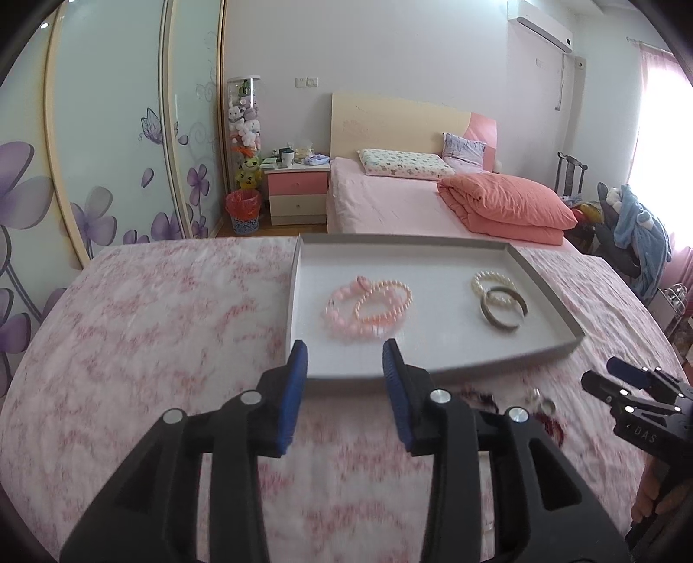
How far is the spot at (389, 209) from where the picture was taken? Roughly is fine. ~49 inches
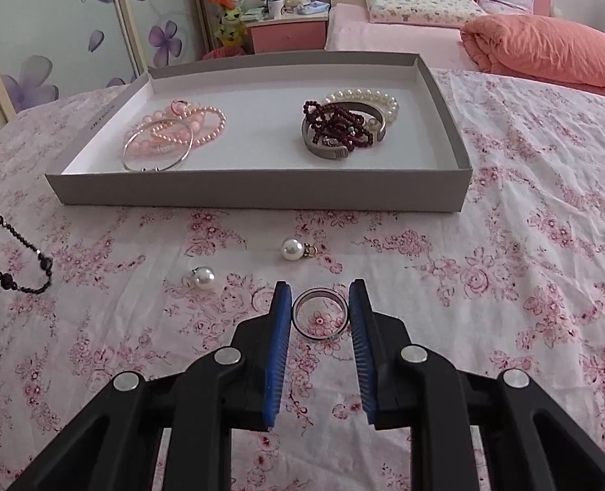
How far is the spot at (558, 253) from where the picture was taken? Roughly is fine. ~7 inches
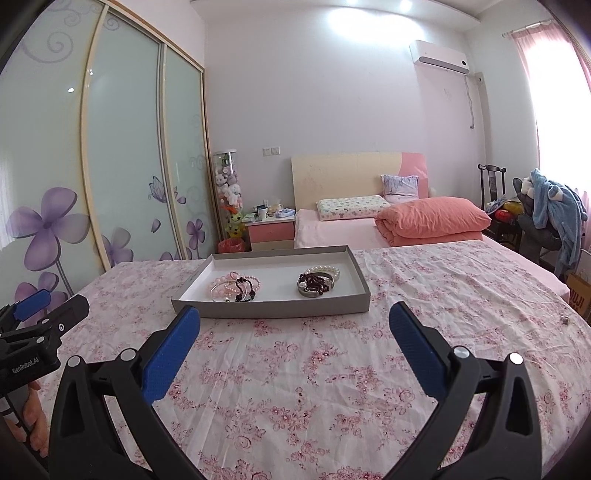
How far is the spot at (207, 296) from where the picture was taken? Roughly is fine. ~16 inches
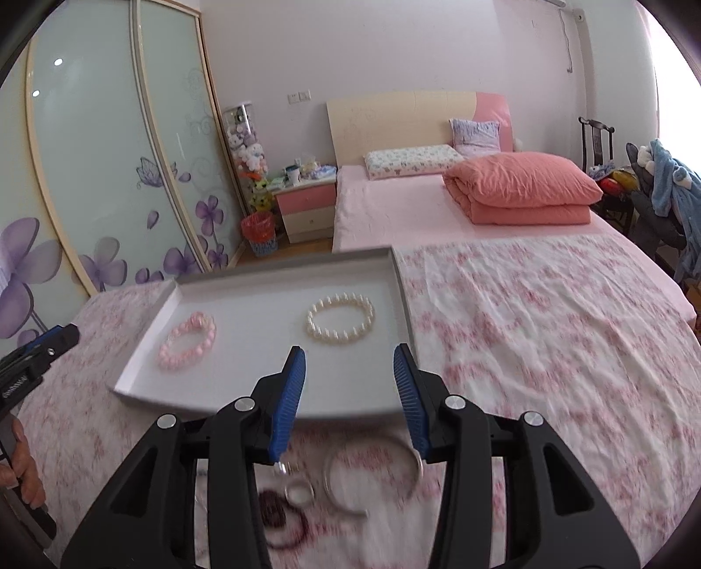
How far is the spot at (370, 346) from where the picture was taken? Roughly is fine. ~9 inches
